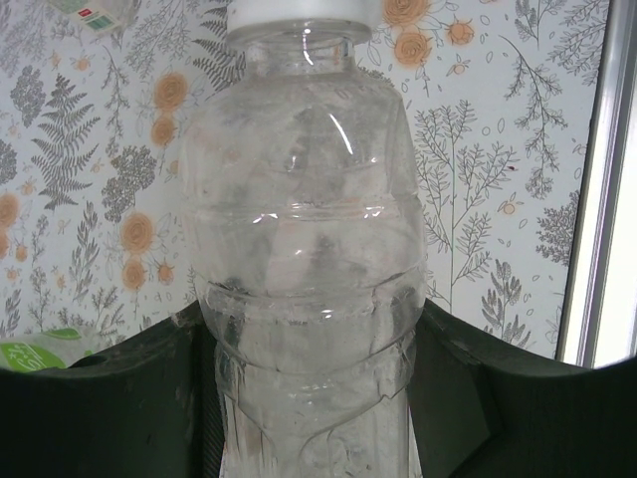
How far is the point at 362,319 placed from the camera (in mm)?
79

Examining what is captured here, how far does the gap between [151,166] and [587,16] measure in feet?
1.286

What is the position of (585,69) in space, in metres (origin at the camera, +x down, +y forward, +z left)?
(-0.124, 0.281, -0.197)

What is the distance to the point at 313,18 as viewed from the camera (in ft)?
0.246

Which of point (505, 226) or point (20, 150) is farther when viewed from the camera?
point (20, 150)

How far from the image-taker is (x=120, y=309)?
0.390 metres

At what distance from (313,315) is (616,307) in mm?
281

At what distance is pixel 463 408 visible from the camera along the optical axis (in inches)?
2.72

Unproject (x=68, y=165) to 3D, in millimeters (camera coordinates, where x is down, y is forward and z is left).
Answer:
(-82, 428, 273)

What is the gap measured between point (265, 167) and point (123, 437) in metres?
0.052

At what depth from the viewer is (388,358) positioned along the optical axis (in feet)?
0.282

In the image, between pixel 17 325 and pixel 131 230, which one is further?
pixel 17 325

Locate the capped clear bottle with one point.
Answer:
(309, 249)

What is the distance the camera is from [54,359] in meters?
0.330

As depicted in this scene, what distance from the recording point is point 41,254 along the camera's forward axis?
430 millimetres

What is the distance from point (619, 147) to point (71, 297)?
0.510 metres

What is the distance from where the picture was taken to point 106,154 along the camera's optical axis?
0.413 metres

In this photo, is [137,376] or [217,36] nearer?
[137,376]
